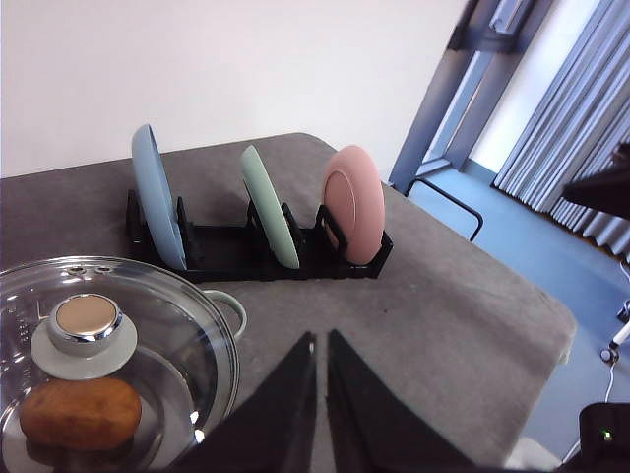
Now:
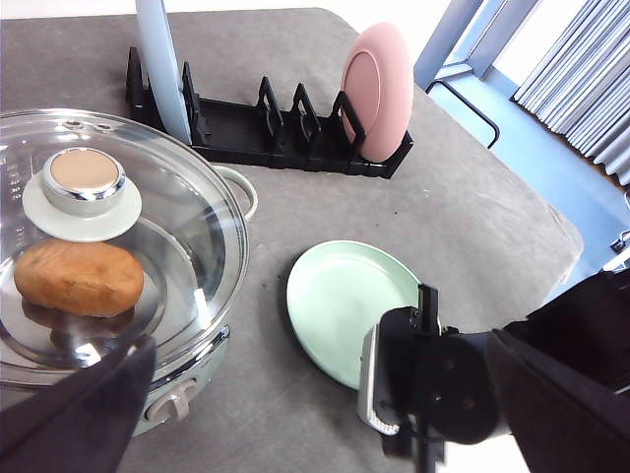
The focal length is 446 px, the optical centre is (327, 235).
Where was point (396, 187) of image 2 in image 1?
[383, 286]
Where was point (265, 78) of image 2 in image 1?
[251, 201]
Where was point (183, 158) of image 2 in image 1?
[176, 286]
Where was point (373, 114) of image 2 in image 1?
[352, 223]
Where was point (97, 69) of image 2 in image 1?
[100, 210]
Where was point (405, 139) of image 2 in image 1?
[384, 242]
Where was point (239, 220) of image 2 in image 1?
[229, 339]
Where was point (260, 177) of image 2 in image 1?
[252, 292]
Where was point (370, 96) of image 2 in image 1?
[347, 207]
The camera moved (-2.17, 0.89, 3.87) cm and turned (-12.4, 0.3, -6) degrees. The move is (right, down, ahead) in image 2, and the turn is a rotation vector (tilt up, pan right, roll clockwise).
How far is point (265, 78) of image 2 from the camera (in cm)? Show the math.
Match in image 1: (251, 201)
Lens distortion: small
Corrected for the turn = (251, 201) rotated by (12.4, -0.3, 6) degrees = (255, 92)
Parallax in y = 92 - 78 = 14 px
Pixels from centre = 92 - 235 = -143 px
Depth = (focal length * move down - pixels from centre * move ahead) / parallax = (446 * 0.89 - (-143) * 3.87) / 14 = (396.94 - (-553.41)) / 14 = 950.35 / 14 = 67.9 cm
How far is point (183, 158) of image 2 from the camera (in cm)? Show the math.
Match in image 1: (176, 286)
Lens distortion: small
Corrected for the turn = (176, 286) rotated by (12.4, -0.3, 6) degrees = (174, 173)
Parallax in y = 173 - 158 = 15 px
Pixels from centre = 173 - 235 = -62 px
Depth = (focal length * move down - pixels from centre * move ahead) / parallax = (446 * 0.89 - (-62) * 3.87) / 15 = (396.94 - (-239.94)) / 15 = 636.88 / 15 = 42.5 cm
